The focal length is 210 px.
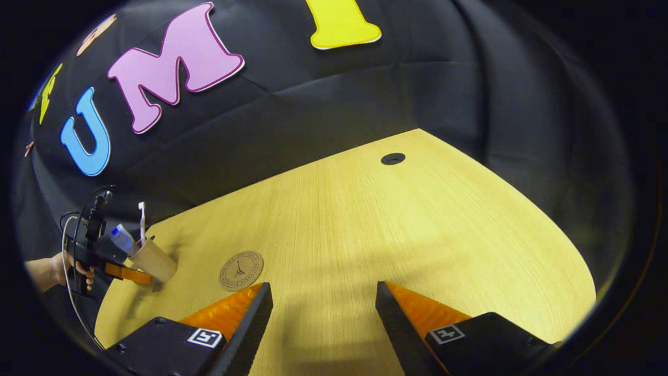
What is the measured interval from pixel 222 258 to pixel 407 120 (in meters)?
0.575

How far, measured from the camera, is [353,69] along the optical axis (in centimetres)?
41.7

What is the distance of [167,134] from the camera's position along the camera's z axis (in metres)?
0.413

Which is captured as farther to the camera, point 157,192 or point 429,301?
point 157,192

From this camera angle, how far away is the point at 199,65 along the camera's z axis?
0.329 meters

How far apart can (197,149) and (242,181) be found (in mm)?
172

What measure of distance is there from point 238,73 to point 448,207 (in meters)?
0.511

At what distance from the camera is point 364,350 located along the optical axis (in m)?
0.141

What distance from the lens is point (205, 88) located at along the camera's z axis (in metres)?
0.372

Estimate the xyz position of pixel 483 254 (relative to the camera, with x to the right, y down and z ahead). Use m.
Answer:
(0.177, 0.084, 0.187)

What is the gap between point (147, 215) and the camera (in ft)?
1.863

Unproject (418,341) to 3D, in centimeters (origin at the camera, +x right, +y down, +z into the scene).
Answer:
(4.2, 8.0, 6.6)

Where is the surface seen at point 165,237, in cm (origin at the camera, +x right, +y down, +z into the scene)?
(-53.3, 17.4, 48.9)

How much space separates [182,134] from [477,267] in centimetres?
66.4

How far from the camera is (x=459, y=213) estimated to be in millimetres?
256

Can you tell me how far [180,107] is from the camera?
1.248 feet

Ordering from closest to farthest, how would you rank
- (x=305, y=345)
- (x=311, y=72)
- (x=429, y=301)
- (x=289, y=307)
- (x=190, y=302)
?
(x=429, y=301)
(x=305, y=345)
(x=289, y=307)
(x=190, y=302)
(x=311, y=72)

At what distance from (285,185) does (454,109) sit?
1.759 feet

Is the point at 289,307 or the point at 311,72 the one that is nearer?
the point at 289,307

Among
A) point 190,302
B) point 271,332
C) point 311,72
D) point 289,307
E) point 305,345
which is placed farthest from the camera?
point 311,72

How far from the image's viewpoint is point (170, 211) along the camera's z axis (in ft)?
1.921

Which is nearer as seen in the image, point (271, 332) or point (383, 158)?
point (271, 332)

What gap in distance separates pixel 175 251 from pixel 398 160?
1.959ft
